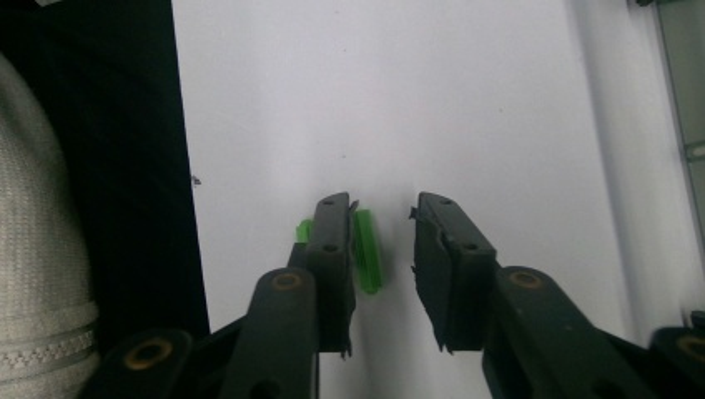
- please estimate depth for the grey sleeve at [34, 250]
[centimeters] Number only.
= 12.7
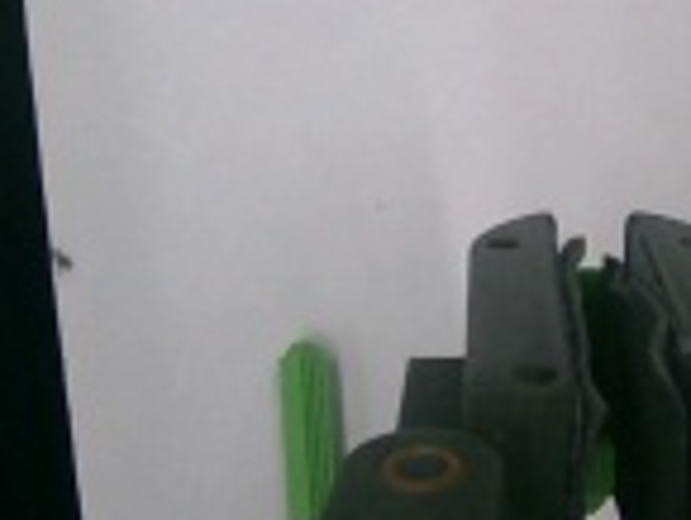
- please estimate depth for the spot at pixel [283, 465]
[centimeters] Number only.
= 15.4
